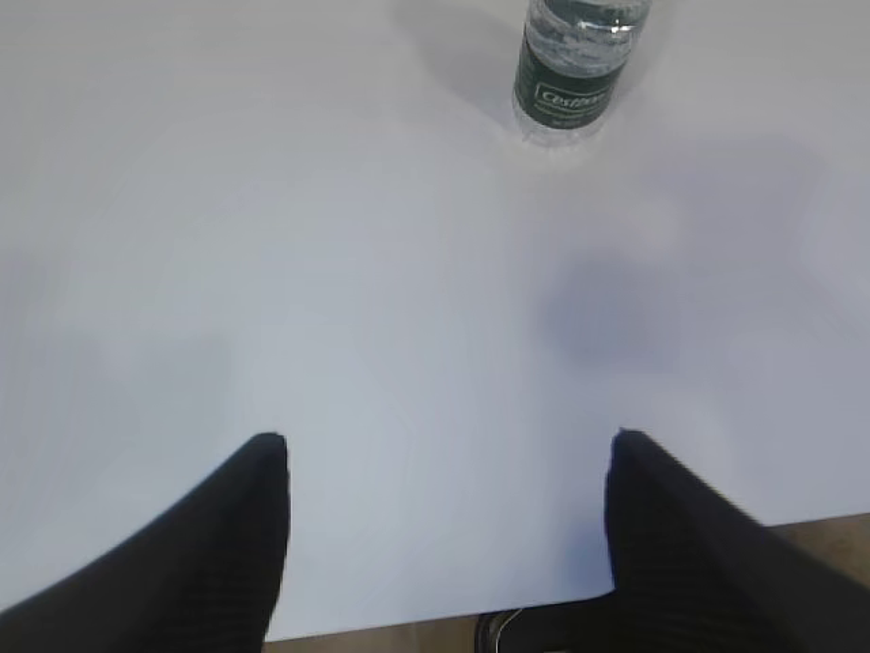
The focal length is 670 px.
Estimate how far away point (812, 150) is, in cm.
41.4
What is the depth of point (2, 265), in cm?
41.1
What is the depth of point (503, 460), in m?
0.373
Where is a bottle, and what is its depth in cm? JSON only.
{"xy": [578, 41], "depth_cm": 31.8}
